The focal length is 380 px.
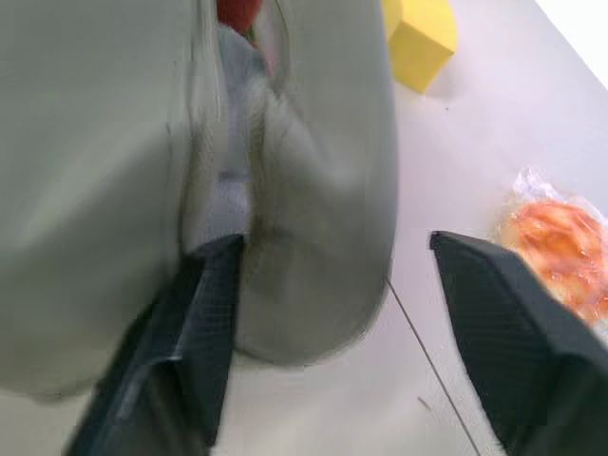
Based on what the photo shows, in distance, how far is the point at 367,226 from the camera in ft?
0.299

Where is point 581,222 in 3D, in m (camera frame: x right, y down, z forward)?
(0.205, -0.004, 0.269)

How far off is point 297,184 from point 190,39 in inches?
1.67

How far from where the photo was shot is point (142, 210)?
0.069 m

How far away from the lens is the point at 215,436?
2.72 inches

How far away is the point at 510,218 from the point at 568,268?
60mm

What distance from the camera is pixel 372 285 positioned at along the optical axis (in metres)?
0.100

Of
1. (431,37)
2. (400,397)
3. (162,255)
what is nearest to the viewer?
(162,255)

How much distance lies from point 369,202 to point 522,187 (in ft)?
0.956

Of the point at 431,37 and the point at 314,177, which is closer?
the point at 314,177

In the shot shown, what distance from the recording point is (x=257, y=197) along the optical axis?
93 millimetres

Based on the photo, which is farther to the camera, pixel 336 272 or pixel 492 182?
pixel 492 182

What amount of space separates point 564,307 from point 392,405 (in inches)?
5.83

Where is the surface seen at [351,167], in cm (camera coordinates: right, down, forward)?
(1.2, -1.4, 8.8)

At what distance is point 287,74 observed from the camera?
0.092m

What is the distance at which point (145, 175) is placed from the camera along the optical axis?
0.068 m

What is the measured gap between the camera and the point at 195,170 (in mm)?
75

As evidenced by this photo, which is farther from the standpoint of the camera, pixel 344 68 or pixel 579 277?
pixel 579 277

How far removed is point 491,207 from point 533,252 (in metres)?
0.058

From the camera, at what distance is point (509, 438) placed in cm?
6.7

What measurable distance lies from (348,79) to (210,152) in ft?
0.136

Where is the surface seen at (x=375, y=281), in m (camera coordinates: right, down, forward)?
(0.020, 0.014, 0.100)

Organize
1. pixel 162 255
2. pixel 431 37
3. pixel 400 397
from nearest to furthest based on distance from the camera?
pixel 162 255
pixel 400 397
pixel 431 37
